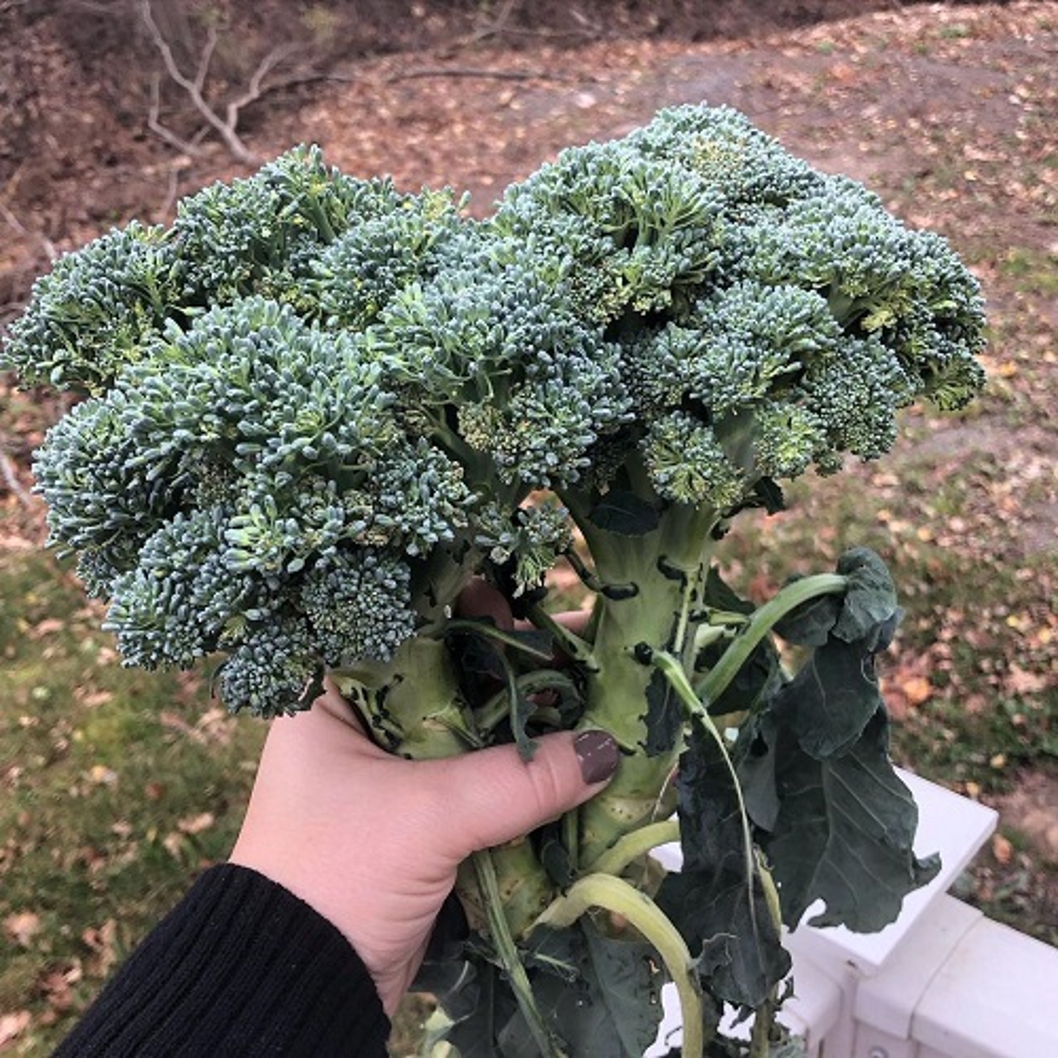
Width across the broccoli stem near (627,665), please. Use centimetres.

3.3 cm

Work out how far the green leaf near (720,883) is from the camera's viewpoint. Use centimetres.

57.5 cm

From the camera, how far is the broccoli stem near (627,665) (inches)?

22.8 in

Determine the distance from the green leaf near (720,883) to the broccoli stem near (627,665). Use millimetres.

78 mm

